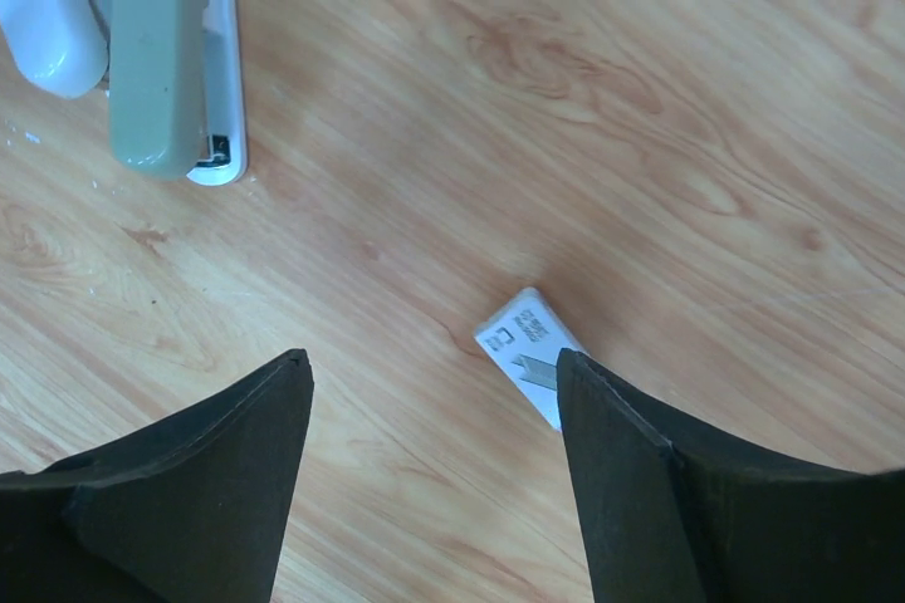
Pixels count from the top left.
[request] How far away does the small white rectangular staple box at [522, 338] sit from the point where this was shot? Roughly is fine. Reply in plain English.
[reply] Close to 9 inches.
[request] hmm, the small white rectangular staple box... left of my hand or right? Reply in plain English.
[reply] From what I can see, right.
